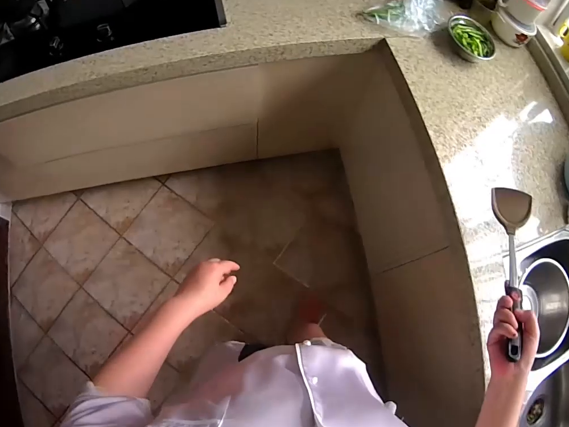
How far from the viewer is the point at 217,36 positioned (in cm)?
75.2

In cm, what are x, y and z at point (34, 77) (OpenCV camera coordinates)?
(-65.3, -35.3, 70.3)

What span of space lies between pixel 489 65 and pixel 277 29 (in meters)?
0.613

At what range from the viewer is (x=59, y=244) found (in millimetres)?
1367

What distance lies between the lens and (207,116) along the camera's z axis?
1.256m

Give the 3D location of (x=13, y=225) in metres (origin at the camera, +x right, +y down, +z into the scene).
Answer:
(-1.325, 0.092, 1.363)

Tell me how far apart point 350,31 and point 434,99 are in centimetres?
26.8

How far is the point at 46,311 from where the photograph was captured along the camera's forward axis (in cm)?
125.2

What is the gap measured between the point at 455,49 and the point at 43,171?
165.0 centimetres

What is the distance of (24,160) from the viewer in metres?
1.195

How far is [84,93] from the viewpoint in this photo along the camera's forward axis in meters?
0.738

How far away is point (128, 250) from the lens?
1392mm

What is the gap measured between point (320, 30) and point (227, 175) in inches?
33.90

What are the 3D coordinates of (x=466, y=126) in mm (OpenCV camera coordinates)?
(444, -192, 741)

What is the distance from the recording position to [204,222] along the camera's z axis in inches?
57.35

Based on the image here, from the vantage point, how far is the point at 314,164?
5.184 ft
